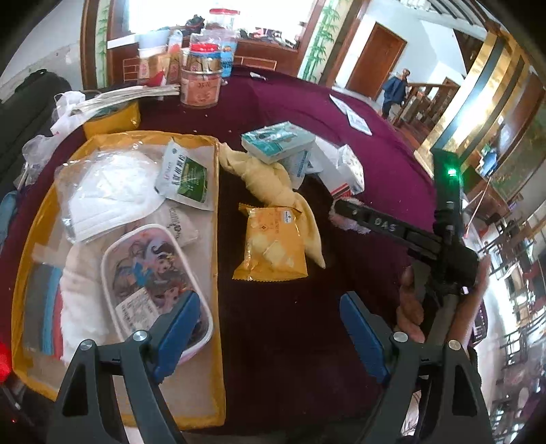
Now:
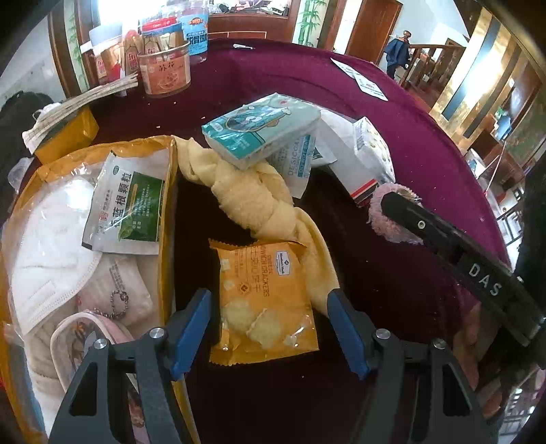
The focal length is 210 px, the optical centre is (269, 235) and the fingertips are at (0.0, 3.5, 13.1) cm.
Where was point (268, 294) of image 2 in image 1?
[278, 232]
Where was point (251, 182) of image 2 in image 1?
[269, 173]
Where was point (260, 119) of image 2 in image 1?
[280, 137]
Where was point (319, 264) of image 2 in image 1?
[308, 226]
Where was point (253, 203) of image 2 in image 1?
[270, 184]
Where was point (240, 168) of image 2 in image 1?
[265, 163]
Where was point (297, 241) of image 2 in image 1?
[295, 208]
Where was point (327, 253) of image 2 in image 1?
[312, 217]
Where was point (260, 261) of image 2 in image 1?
[274, 214]
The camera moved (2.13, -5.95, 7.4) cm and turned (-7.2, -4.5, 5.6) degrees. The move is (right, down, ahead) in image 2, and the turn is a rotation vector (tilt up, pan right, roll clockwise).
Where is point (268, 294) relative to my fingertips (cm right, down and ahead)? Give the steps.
Match in image 1: (278, 232)
Lens distortion: small
Corrected for the turn = (278, 232) rotated by (7.2, 4.5, -5.6) degrees = (293, 204)
Shift in y = 204 − 294 = -90 px
Pixels from centre = 204 − 235 = -31 px
Depth = (focal length × move down − pixels from centre × move ahead) ÷ shift = (210 × (-5.95) − (-31) × 7.4) ÷ (-90) = (-1249.5 − (-229.4)) ÷ (-90) = -1020.1 ÷ (-90) = 11.3 cm
Right of the camera = (x − centre x) × depth ÷ focal length = (268 − 269) × 11.3 ÷ 210 = -0.1 cm
Down from the camera = (y − centre y) × depth ÷ focal length = (294 − 235) × 11.3 ÷ 210 = 3.2 cm
From the fingertips = (right, down, depth) − fingertips = (-0.1, 3.2, 11.3) − (0.0, 3.5, 13.1) = (-0.1, -0.3, -1.8) cm
If I closed now, would that point be between the fingertips? yes
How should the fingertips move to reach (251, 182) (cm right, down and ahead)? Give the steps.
Match in image 1: (269, 173)
Lens distortion: small
Corrected for the turn = (269, 173) rotated by (7.2, 4.5, -5.6) degrees = (278, 142)
Shift in y = 142 − 182 = -40 px
Pixels from centre = 142 − 235 = -93 px
Depth = (focal length × move down − pixels from centre × move ahead) ÷ shift = (210 × (-5.95) − (-93) × 7.4) ÷ (-40) = (-1249.5 − (-688.2)) ÷ (-40) = -561.3 ÷ (-40) = 14.0 cm
Right of the camera = (x − centre x) × depth ÷ focal length = (251 − 269) × 14.0 ÷ 210 = -1.2 cm
Down from the camera = (y − centre y) × depth ÷ focal length = (182 − 235) × 14.0 ÷ 210 = -3.5 cm
From the fingertips = (right, down, depth) − fingertips = (-1.2, -3.5, 14.0) − (0.0, 3.5, 13.1) = (-1.2, -7.0, 0.9) cm
If I closed now, would that point be between the fingertips? no
